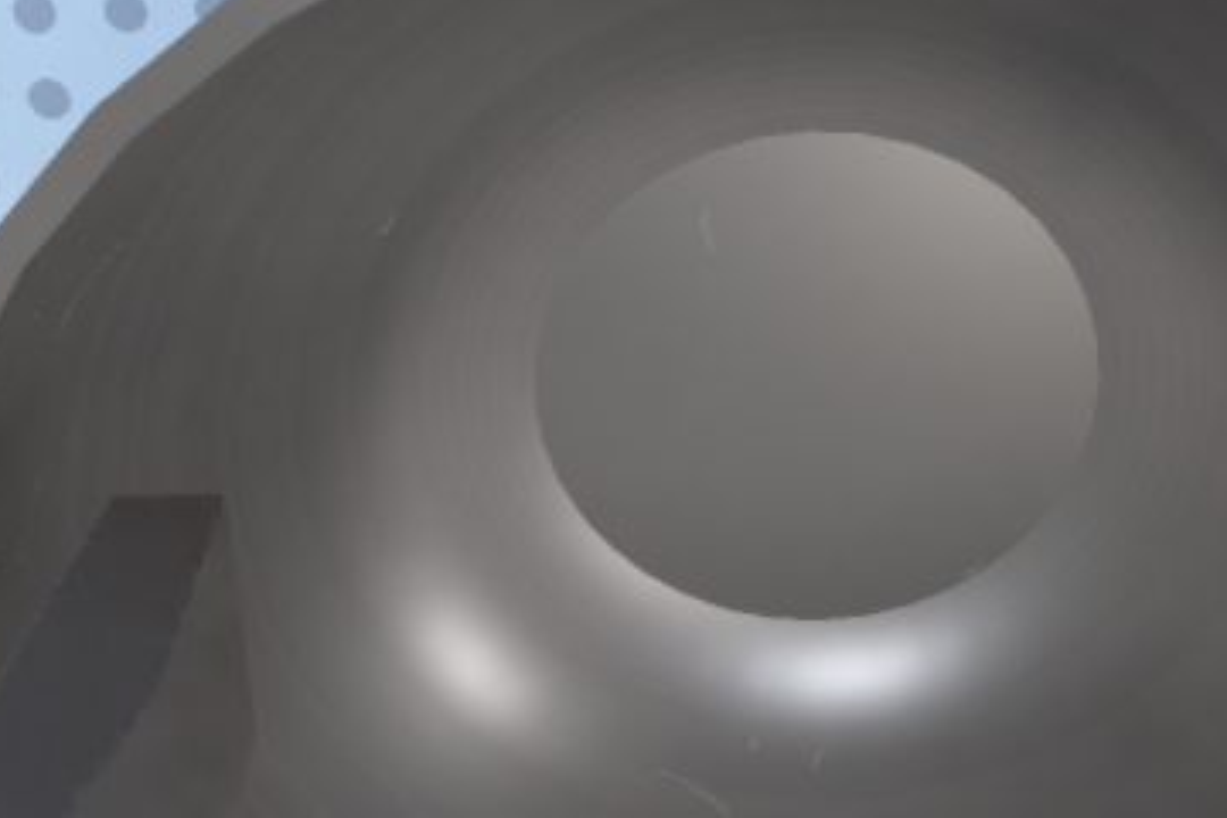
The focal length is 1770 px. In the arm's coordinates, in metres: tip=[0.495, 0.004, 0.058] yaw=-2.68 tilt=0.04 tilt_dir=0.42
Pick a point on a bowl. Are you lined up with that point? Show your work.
Bowl: at (826, 315)
Where the gripper would land: (751, 249)
Gap right in the image ≈ 0.008 m
Gap up in the image ≈ -0.007 m
Image right, in the arm's axes = (cos(yaw), sin(yaw)) = (cos(-2.68), sin(-2.68)) = (-0.895, -0.445)
Image up, in the arm's axes = (-sin(yaw), cos(yaw)) = (0.445, -0.895)
Move = gap right · image right + gap up · image up = 0.008 · (-0.895, -0.445) + (-0.007) · (0.445, -0.895) = (-0.010, 0.003) m
New position = tip + move = (0.495, 0.004) + (-0.010, 0.003) = (0.485, 0.007) m
Length of the move = √((-0.010)² + 0.003²) = 0.010 m
Lined up (within 0.02 m)? 0.010 < 0.02, so yes
